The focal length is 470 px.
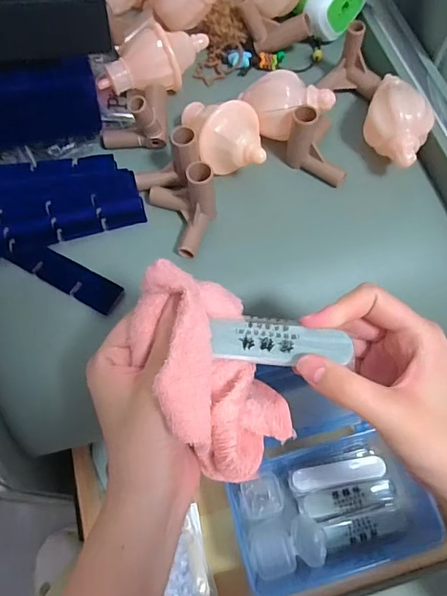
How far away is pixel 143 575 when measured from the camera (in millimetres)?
231

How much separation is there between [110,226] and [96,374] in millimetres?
148

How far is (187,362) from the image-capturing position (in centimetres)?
22.5

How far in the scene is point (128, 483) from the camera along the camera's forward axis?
0.232 meters

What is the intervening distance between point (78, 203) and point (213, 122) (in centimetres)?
12.0

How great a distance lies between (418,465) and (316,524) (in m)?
0.227

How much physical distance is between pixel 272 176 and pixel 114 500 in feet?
0.896

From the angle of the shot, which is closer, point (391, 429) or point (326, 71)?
point (391, 429)

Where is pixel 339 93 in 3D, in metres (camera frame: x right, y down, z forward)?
(0.105, -0.184, 0.426)

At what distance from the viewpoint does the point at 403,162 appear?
36.0 centimetres

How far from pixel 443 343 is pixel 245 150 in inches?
7.75

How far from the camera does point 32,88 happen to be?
35.1 cm

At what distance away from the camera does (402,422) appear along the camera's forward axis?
0.729ft

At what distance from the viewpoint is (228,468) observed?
0.234m

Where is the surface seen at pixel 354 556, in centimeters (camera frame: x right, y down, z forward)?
(11.6, 22.9, 42.1)

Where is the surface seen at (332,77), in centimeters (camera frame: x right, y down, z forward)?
(9.8, -19.8, 42.6)

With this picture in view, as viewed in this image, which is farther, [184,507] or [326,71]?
[326,71]

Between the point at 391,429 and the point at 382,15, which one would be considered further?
the point at 382,15

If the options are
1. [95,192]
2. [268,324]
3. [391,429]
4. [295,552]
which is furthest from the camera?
[295,552]

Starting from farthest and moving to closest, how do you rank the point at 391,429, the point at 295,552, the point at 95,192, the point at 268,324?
the point at 295,552
the point at 95,192
the point at 268,324
the point at 391,429

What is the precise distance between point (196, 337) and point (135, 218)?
0.560 feet

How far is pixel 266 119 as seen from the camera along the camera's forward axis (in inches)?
14.82

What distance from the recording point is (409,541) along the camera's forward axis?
416 millimetres
